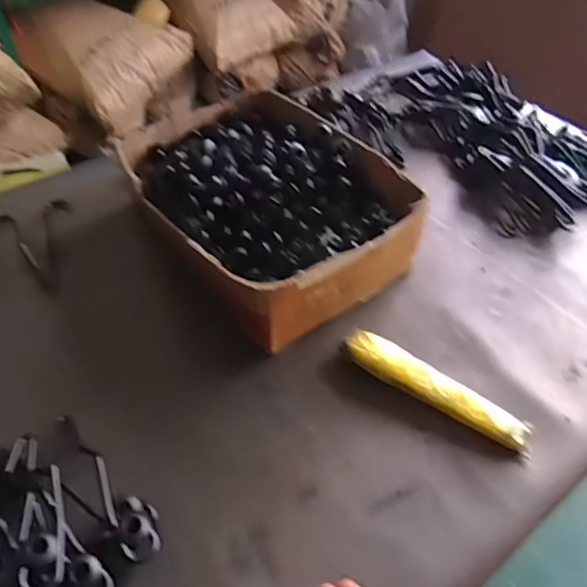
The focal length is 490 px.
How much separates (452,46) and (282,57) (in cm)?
72.0

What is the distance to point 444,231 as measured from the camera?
817 mm

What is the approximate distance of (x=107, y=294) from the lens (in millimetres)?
737

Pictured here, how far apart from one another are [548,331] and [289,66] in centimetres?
182.2

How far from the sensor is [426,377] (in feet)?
1.961

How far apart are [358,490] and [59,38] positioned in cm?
177.2

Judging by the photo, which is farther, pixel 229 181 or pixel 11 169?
pixel 11 169

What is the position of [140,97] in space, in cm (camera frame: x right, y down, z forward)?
(-55.2, -70.9, 175.4)

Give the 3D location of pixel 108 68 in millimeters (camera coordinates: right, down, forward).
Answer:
(-634, -771, 1666)

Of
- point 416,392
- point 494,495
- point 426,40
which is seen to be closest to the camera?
point 494,495

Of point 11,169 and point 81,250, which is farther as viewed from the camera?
point 11,169

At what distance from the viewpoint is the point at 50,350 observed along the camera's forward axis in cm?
67.5

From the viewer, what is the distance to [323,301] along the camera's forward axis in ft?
2.064

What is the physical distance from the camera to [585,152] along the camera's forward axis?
0.914 meters

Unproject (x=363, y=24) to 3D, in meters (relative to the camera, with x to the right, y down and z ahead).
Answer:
(0.298, -1.150, 2.078)

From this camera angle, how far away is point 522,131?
915 millimetres

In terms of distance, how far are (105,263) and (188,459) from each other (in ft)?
1.169

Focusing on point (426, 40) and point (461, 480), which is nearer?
point (461, 480)

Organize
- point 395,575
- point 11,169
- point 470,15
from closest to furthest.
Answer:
point 395,575
point 11,169
point 470,15

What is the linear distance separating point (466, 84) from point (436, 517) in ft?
2.956

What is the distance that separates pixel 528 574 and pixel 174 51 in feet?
6.374

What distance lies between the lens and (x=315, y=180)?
730 millimetres

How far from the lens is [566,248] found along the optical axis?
83.6 cm
